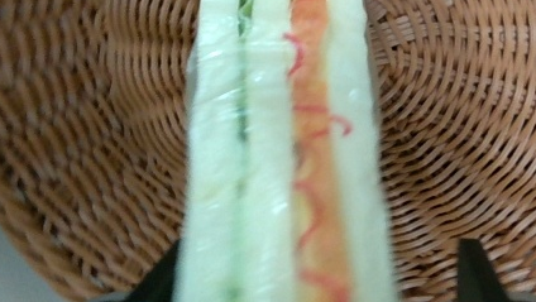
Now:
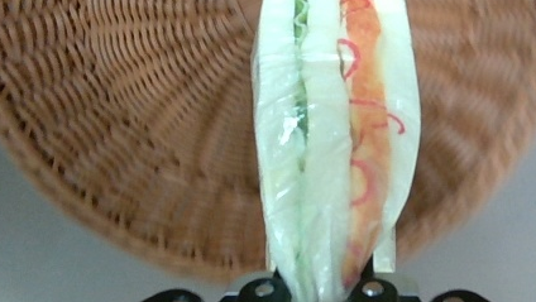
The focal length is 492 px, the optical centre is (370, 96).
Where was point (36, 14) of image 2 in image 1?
[36, 22]
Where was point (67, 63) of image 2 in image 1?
[74, 86]
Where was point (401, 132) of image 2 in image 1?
moved
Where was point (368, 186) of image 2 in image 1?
moved
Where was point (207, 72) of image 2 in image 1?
hidden
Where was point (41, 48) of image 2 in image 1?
[40, 68]
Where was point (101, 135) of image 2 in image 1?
[110, 182]
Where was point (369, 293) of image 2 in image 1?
on the gripper
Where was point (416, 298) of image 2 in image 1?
on the gripper
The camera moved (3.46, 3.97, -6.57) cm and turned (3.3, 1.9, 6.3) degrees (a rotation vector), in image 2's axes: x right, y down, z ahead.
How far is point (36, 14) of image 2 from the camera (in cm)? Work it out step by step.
Match in image 1: (36, 22)
Lens distortion: small
With the camera's turn undone = (36, 22) rotated by (-3.3, -1.9, -6.3) degrees = (9, 88)
Disparity in y = 88 - 14 = 74 px
Pixels from centre = 88 - 96 = -8 px
Depth = (focal length * move down - pixels from centre * move ahead) / disparity = (492 * 3.97 - (-8) * (-6.57)) / 74 = (1953.24 - 52.56) / 74 = 1900.68 / 74 = 25.7 cm
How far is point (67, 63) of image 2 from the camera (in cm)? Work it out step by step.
Match in image 1: (74, 86)
Lens distortion: small
With the camera's turn undone = (74, 86) rotated by (-3.3, -1.9, -6.3) degrees = (53, 149)
Disparity in y = 149 - 63 = 86 px
Pixels from centre = 149 - 96 = 53 px
Depth = (focal length * move down - pixels from centre * move ahead) / disparity = (492 * 3.97 - 53 * (-6.57)) / 86 = (1953.24 - (-348.21)) / 86 = 2301.45 / 86 = 26.8 cm
